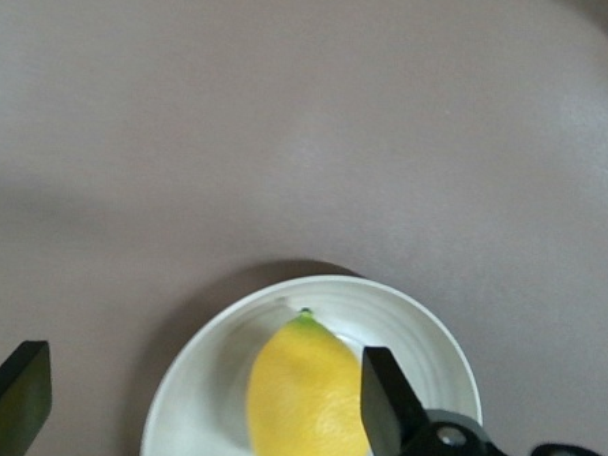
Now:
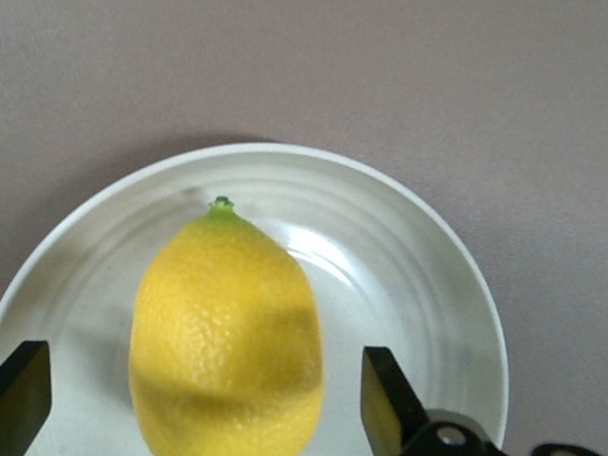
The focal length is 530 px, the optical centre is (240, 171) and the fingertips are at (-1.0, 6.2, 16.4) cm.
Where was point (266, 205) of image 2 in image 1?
[328, 307]
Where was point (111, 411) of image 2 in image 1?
[220, 442]
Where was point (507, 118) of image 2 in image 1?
[486, 250]
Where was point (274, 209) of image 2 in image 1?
[333, 310]
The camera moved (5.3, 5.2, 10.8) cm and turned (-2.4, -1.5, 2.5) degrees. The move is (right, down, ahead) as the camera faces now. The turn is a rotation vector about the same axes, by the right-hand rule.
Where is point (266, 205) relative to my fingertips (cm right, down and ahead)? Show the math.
Match in image 1: (328, 307)
Lens distortion: small
With the camera's turn undone = (328, 307) rotated by (2.4, 1.5, -2.5) degrees = (347, 280)
Parallax in x = 347 - 266 = 81 px
Pixels from centre = 347 - 240 = 107 px
Depth = (focal length * move right - pixels from centre * move ahead) / parallax = (530 * 5.3 - 107 * 10.8) / 81 = (2809 - 1155.6) / 81 = 1653.4 / 81 = 20.4 cm
Right of the camera = (x - centre x) * depth / focal length = (266 - 240) * 20.4 / 530 = 1.0 cm
Down from the camera = (y - centre y) * depth / focal length = (205 - 171) * 20.4 / 530 = 1.3 cm
From the fingertips = (right, down, depth) - fingertips = (1.0, 1.3, 20.4) - (-1.0, 6.2, 16.4) = (2.0, -4.9, 4.0) cm
Would the fingertips close on that exact spot? no
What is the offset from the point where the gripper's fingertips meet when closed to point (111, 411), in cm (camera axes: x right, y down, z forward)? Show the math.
Match in image 1: (220, 442)
Lens distortion: small
With the camera's turn undone = (220, 442) rotated by (2.4, 1.5, -2.5) degrees = (245, 415)
Parallax in x = 245 - 111 = 134 px
Pixels from centre = 245 - 240 = 5 px
Depth = (focal length * move right - pixels from centre * move ahead) / parallax = (530 * 5.3 - 5 * 10.8) / 134 = (2809 - 54) / 134 = 2755 / 134 = 20.6 cm
Right of the camera = (x - centre x) * depth / focal length = (111 - 240) * 20.6 / 530 = -5.0 cm
Down from the camera = (y - centre y) * depth / focal length = (411 - 171) * 20.6 / 530 = 9.3 cm
From the fingertips = (right, down, depth) - fingertips = (-5.0, 9.3, 20.6) - (-1.0, 6.2, 16.4) = (-4.0, 3.1, 4.2) cm
Would the fingertips close on that exact spot? no
